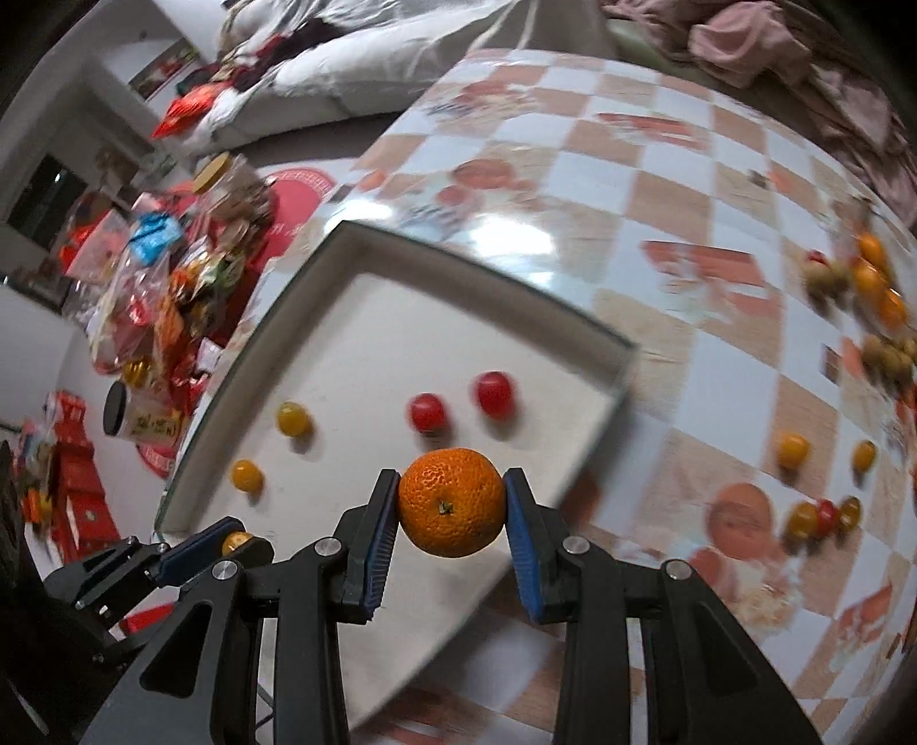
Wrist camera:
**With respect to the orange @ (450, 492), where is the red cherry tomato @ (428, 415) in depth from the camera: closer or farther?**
farther

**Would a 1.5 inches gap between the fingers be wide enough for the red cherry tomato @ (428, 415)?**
Yep.

